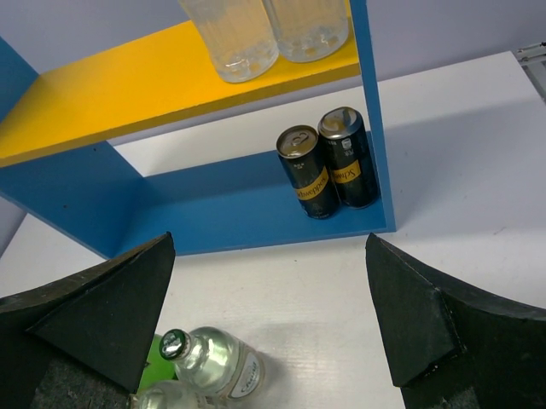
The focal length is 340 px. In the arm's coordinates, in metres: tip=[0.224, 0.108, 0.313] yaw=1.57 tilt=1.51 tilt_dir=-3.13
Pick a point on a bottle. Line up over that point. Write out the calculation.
Bottle: at (217, 364)
Where the gripper would land: (368, 369)
Offset right in the picture ≈ -0.132 m
Offset up in the picture ≈ -0.007 m
Picture right, in the arm's axes = (cos(yaw), sin(yaw)) = (cos(1.57), sin(1.57)) = (0.001, 1.000)
Picture up, in the arm's axes = (-sin(yaw), cos(yaw)) = (-1.000, 0.001)
Move = offset right × picture right + offset up × picture up = -0.132 × (0.001, 1.000) + (-0.007) × (-1.000, 0.001) = (0.007, -0.132) m
New position = tip + move = (0.224, 0.108) + (0.007, -0.132) = (0.231, -0.024) m
Length of the move = √(0.007² + (-0.132)²) = 0.132 m
Lined up before moving (within 0.02 m)? 0.132 ≥ 0.02, so no
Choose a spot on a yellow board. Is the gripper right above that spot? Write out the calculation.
Yellow board: at (156, 80)
Where the gripper would land: (368, 369)
Offset right in the picture ≈ -0.155 m
Offset up in the picture ≈ 0.256 m
Picture right, in the arm's axes = (cos(yaw), sin(yaw)) = (cos(1.57), sin(1.57)) = (0.001, 1.000)
Picture up, in the arm's axes = (-sin(yaw), cos(yaw)) = (-1.000, 0.001)
Move = offset right × picture right + offset up × picture up = -0.155 × (0.001, 1.000) + 0.256 × (-1.000, 0.001) = (-0.256, -0.155) m
New position = tip + move = (0.224, 0.108) + (-0.256, -0.155) = (-0.032, -0.047) m
Length of the move = √((-0.256)² + (-0.155)²) = 0.299 m
Lined up (within 0.02 m)? 0.299 ≥ 0.02, so no
